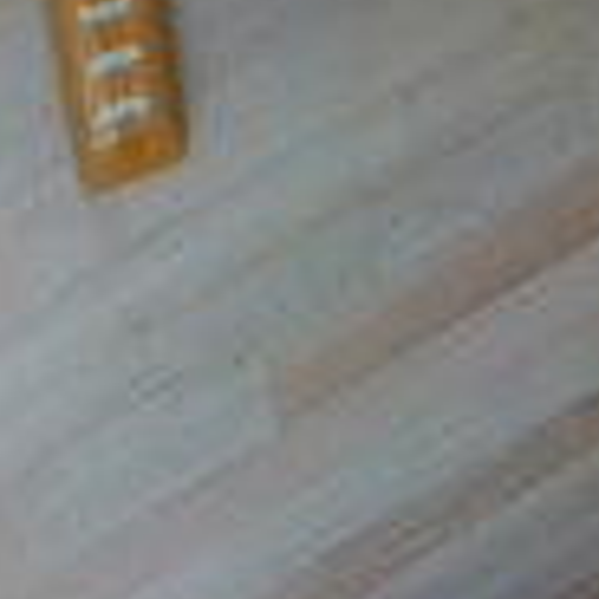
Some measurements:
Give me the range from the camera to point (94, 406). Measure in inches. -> Measured from the camera, point (94, 406) is 15.9 inches away.
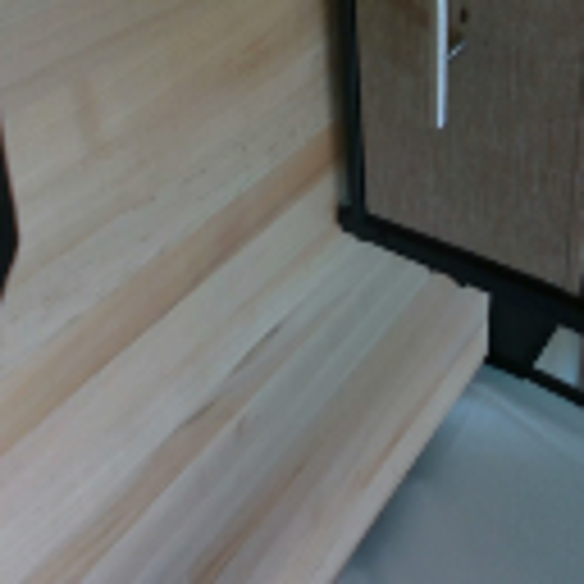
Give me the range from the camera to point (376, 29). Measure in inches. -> Measured from the camera, point (376, 29) is 19.2 inches away.
